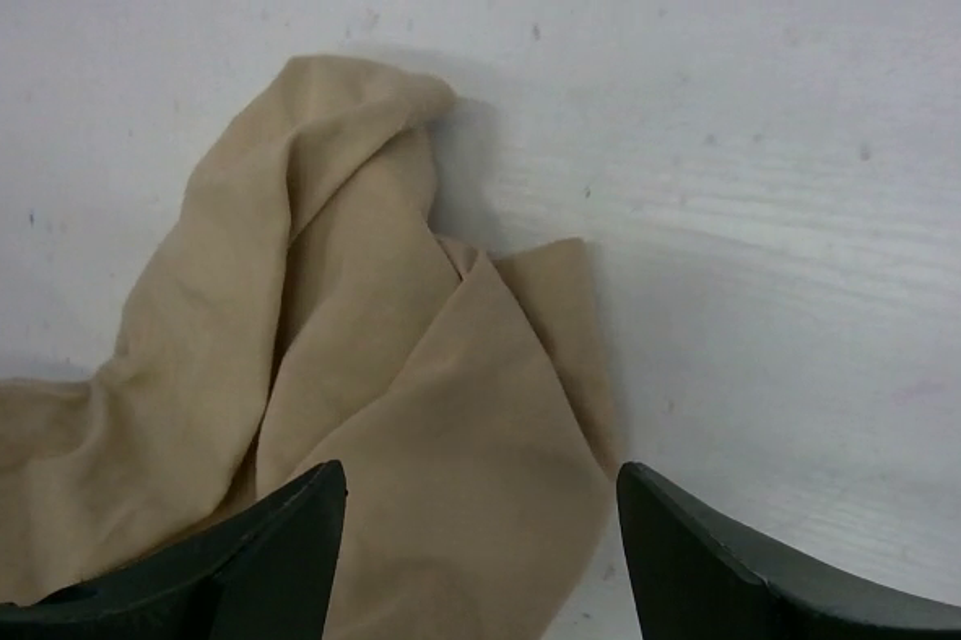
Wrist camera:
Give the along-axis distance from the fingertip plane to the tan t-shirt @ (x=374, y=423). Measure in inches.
1.9 inches
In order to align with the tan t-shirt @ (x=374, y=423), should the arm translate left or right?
left
